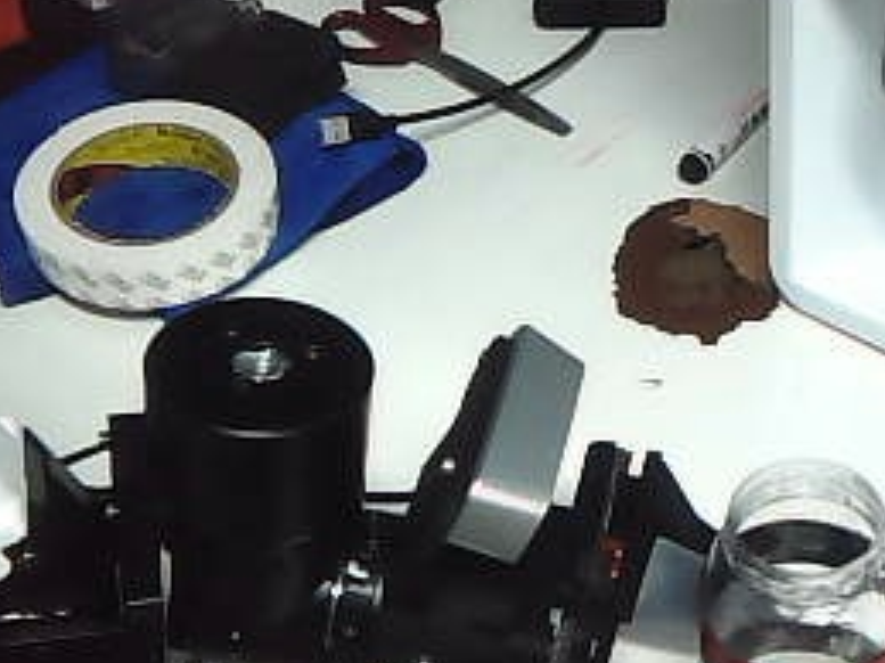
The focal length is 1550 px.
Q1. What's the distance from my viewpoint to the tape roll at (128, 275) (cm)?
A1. 67.5 cm

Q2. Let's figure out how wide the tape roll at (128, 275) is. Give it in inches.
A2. 4.4 in

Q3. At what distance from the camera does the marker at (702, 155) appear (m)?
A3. 0.764 m

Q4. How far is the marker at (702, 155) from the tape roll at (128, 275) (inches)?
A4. 10.8 in

